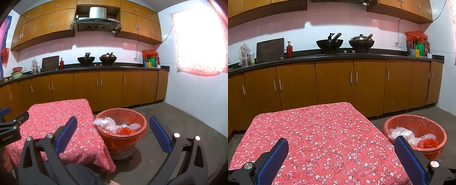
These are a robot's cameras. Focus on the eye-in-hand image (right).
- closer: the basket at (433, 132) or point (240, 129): the basket at (433, 132)
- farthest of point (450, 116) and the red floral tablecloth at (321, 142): point (450, 116)
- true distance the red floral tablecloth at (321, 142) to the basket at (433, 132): 0.50 meters
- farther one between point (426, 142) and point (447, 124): point (447, 124)
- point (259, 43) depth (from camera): 1.40 meters
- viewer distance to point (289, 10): 1.37 meters
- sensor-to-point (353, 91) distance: 1.33 meters
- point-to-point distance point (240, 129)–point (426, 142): 1.73 meters
